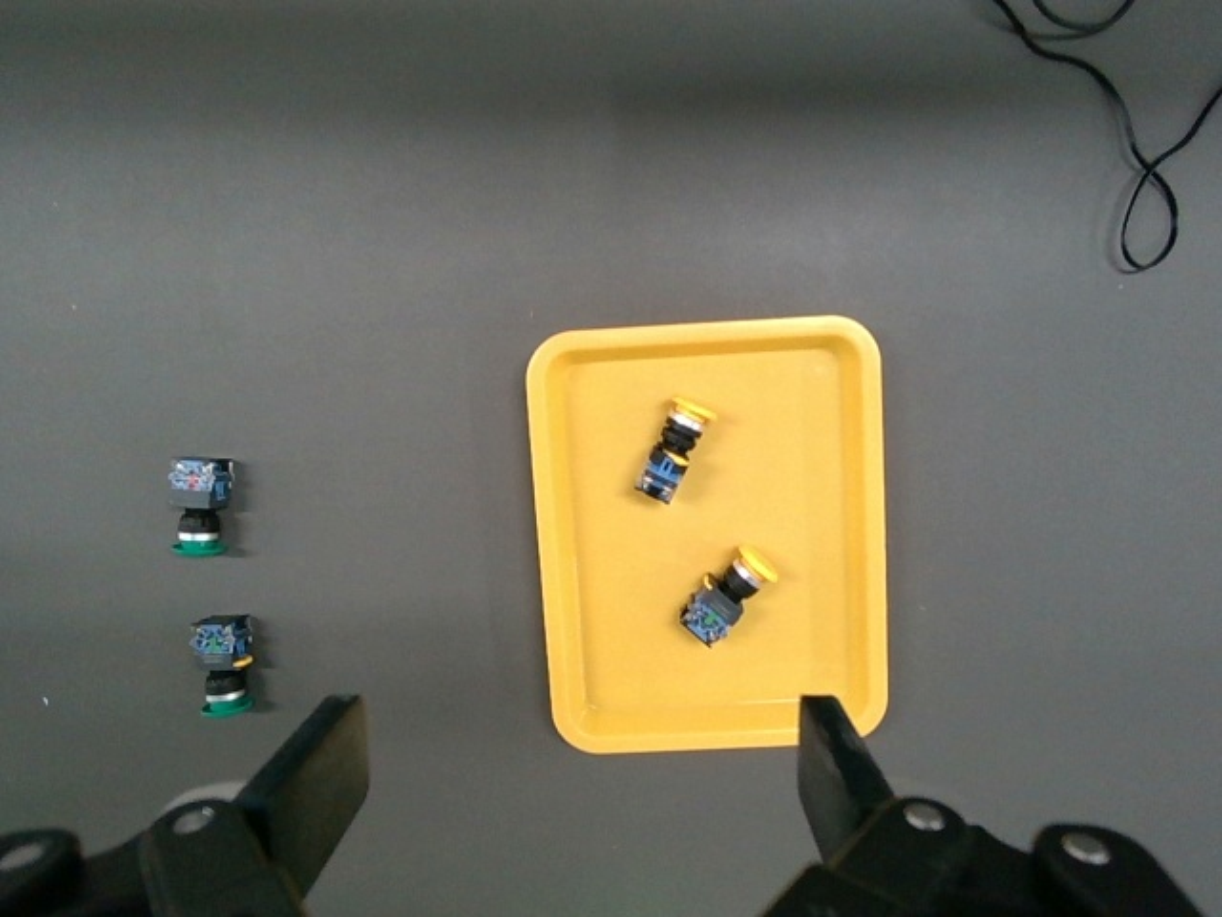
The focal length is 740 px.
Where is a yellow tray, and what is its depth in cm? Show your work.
Location: (783, 478)
Opposite edges: (700, 323), (723, 748)
Apparent span = √((723 − 700)² + (748 − 323)²) = 426 px
Actual span ≈ 33.1 cm
Depth = focal length × actual span ÷ apparent span = 740 × 33.1 ÷ 426 = 57.5 cm
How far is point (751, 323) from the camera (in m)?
0.550
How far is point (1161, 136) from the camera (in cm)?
54.6
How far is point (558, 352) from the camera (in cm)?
55.2
